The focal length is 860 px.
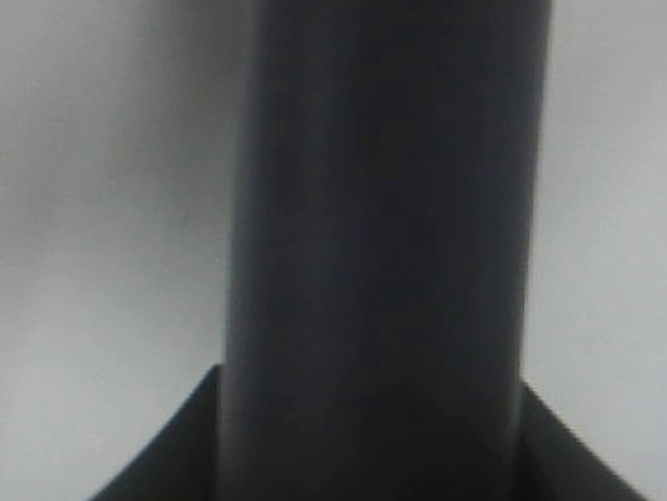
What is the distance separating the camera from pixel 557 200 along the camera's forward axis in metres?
0.23

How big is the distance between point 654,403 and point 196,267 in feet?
0.51

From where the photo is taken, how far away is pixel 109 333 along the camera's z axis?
199mm

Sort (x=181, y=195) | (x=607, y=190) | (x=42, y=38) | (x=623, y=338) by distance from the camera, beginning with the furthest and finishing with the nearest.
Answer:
1. (x=623, y=338)
2. (x=607, y=190)
3. (x=181, y=195)
4. (x=42, y=38)

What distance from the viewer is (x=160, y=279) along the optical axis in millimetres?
198

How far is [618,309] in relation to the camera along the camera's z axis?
249mm

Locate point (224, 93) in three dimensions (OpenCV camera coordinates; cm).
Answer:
(-2.4, -3.4, 18.7)

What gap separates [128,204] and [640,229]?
0.14m

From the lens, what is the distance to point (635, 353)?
0.26 meters

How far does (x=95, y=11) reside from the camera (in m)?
0.17

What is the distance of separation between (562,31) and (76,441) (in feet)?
0.50

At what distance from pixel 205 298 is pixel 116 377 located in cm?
2.7

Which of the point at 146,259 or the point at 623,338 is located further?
the point at 623,338

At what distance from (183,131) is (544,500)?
0.13 meters

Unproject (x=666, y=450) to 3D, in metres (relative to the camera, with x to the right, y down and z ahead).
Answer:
(0.106, 0.063, 0.279)

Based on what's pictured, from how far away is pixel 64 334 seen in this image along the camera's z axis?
0.20m

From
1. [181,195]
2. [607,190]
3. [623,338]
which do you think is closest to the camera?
[181,195]

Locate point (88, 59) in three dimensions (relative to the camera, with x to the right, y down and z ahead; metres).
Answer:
(-0.050, -0.039, 0.175)

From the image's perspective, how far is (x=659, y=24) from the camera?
21.8cm

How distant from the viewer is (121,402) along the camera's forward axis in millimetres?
206

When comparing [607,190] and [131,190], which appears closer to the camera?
[131,190]

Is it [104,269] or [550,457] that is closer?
[550,457]

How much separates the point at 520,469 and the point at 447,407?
0.056 feet
